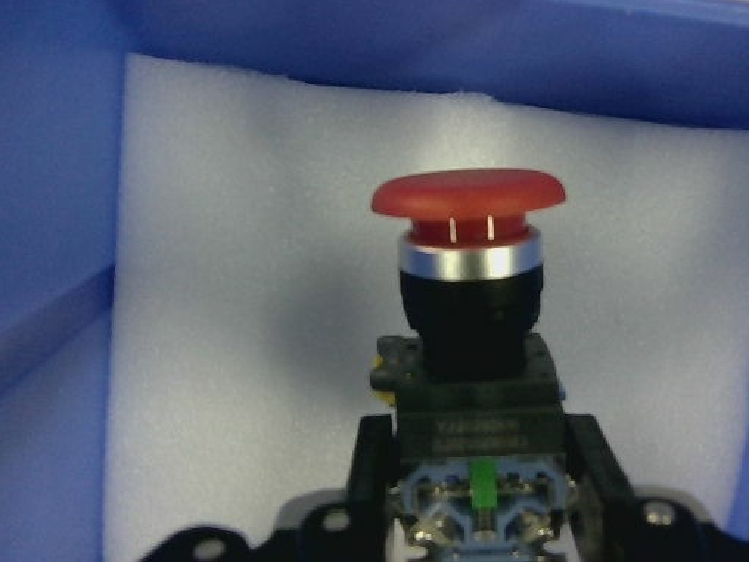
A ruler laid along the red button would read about 1.4 inches.
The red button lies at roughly 5.1 inches from the camera.
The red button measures 0.6 inches across.
